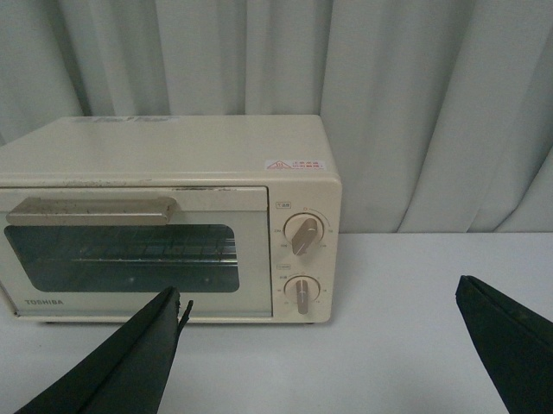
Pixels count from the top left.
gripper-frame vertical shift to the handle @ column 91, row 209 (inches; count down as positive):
2.8
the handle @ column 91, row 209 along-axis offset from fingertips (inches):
6.7
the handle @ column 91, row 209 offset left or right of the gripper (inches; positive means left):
6.4
